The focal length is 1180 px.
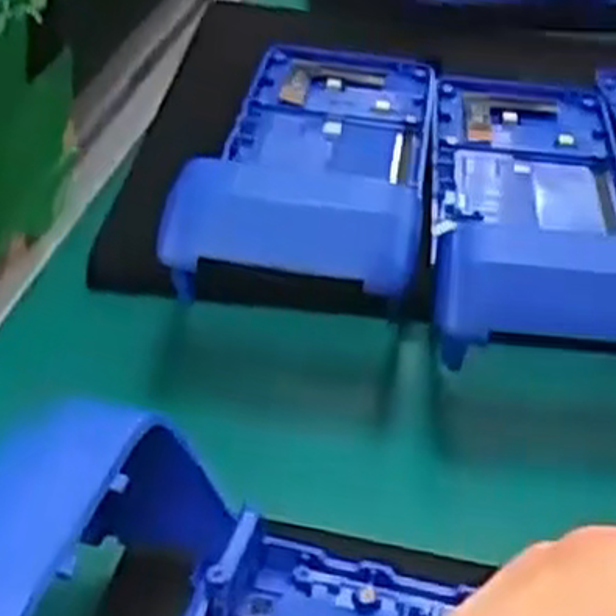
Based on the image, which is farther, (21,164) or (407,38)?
(407,38)

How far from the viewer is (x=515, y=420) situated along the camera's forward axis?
0.38 m

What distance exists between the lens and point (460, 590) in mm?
308

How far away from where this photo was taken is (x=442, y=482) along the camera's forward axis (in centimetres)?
37.3

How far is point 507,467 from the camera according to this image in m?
0.37

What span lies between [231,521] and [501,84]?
0.30 meters

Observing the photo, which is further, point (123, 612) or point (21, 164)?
point (21, 164)

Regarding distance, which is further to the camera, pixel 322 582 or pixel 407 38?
pixel 407 38

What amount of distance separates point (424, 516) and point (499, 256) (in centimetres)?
8.4

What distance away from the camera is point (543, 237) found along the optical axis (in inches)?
14.31

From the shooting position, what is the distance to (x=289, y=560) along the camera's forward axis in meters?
0.31

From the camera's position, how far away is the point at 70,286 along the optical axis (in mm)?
428

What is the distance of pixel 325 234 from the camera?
1.202 ft

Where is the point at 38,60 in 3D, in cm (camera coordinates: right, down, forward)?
(-9.6, -8.9, 42.8)

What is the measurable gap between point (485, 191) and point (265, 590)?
0.717ft

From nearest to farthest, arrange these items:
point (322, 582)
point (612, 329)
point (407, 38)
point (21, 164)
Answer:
point (322, 582) → point (612, 329) → point (21, 164) → point (407, 38)

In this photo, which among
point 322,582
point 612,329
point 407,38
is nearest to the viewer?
point 322,582

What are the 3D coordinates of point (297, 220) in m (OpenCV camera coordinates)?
(-0.003, -0.027, 0.368)

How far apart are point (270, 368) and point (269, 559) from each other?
94mm

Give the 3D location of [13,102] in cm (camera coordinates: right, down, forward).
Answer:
(-10.2, -7.2, 41.8)

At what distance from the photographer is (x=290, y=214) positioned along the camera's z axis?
368 millimetres

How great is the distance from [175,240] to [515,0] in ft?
1.10

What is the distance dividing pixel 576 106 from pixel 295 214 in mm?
217
